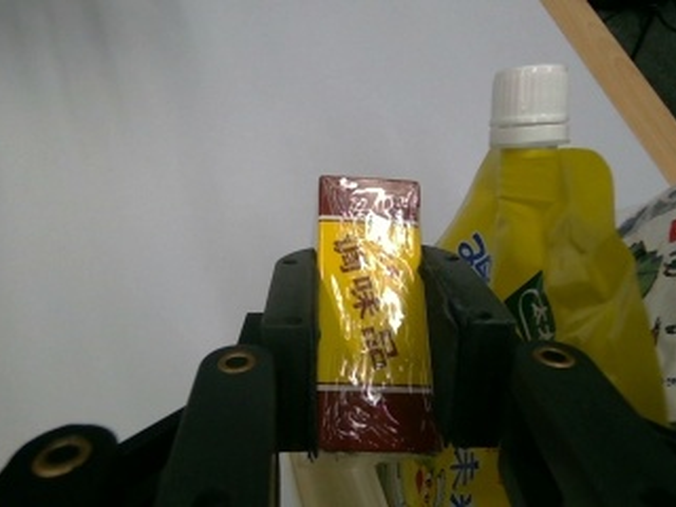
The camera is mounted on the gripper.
What distance is there between the box at column 372, row 317 and the point at column 556, row 254? Round it. Use a full sentence.
Between the box at column 372, row 317 and the point at column 556, row 254, the distance is 5 centimetres.
Please report the distance between the lens and the box at column 372, row 317. Round it. Use a full sentence.
In this image, the depth of the box at column 372, row 317 is roughly 10 centimetres.
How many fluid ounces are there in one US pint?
16 US fluid ounces
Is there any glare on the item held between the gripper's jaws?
Yes, bright reflections appear on its shiny clear wrapping.
How far from the camera would you say the point at column 556, row 254 is? Round it. Use a full sentence.
Measured from the camera, the point at column 556, row 254 is 12 centimetres away.
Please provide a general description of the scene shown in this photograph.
A black gripper holds a narrow item in shiny clear wrapping, coloured yellow and dark red and printed with Chinese characters. Behind it stand other packaged goods, including a yellow container with a white cap. The background is a plain, pale surface with a wooden edge at the upper right.
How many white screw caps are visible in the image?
There is one white screw cap visible.
What's the depth to the surface at column 486, row 28? Round it. Use a full sentence.
The z-distance from the camera to the surface at column 486, row 28 is 42 centimetres.
